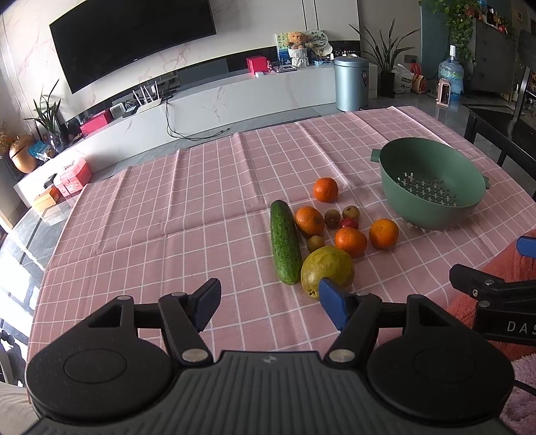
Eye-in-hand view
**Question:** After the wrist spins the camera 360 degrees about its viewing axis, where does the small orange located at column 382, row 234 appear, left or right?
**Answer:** Right.

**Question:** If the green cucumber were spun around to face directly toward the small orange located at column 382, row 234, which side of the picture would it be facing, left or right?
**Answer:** Right.

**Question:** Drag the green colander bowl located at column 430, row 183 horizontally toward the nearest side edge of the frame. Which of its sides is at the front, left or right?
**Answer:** Right.

